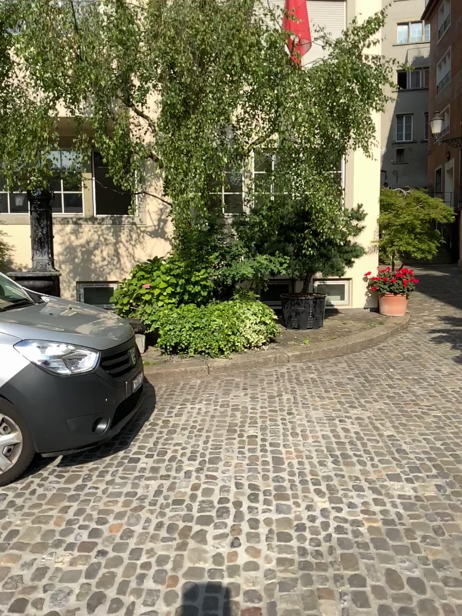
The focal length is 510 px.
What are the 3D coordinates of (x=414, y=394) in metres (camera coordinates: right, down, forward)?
(1.71, 0.83, 4.81)

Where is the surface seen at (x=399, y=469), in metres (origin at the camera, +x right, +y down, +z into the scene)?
(1.09, 1.06, 3.33)

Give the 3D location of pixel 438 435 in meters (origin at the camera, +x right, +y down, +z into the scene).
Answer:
(1.55, 0.98, 3.86)

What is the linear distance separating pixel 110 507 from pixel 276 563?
40.6 inches

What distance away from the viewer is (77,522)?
109 inches

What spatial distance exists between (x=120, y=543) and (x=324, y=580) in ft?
3.32

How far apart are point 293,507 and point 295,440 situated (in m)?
0.97

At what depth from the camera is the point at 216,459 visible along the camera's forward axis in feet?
11.6

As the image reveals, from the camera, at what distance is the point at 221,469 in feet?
11.1

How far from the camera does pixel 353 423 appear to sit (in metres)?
4.12

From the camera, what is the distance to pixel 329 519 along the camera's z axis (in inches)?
108

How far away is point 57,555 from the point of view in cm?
247

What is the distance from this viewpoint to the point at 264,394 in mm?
4984

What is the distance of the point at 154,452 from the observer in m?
3.69

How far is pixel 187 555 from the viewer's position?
2457 millimetres
